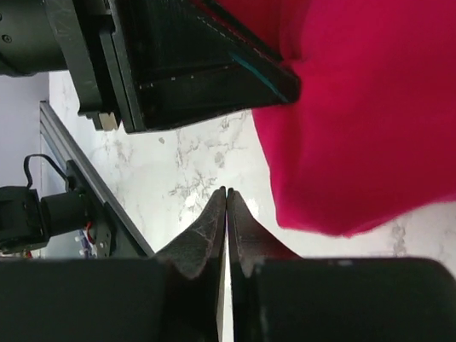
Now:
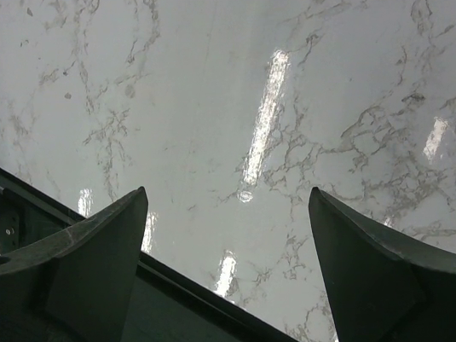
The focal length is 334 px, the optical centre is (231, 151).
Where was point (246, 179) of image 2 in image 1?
hidden
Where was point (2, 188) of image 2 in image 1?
[103, 201]
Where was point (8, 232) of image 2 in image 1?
[101, 245]
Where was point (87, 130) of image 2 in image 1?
[174, 181]
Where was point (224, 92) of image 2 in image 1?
hidden
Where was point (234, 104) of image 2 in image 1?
hidden
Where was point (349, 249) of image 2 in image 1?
on the gripper
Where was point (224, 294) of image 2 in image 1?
out of view
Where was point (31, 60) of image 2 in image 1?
hidden
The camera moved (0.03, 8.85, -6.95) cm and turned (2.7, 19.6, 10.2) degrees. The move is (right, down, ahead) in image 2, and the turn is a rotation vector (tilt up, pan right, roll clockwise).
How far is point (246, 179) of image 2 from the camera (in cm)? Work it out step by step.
Same point in image 1: hidden, so can't triangulate
Depth ~ 28.7 cm
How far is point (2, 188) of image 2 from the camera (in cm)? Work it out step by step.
Same point in image 1: (103, 201)
Lens distortion: small
Without the rotation = (103, 201) rotated by (-2.7, -19.6, -10.2) degrees = (-40, 269)
Parallax in y = 269 - 188 = 81 px
Pixels from centre = 269 - 151 = 118 px
Depth = (focal length * move down - pixels from centre * move ahead) / parallax = (334 * 8.85 - 118 * (-6.95)) / 81 = (2955.9 - (-820.1)) / 81 = 3776 / 81 = 46.6 cm
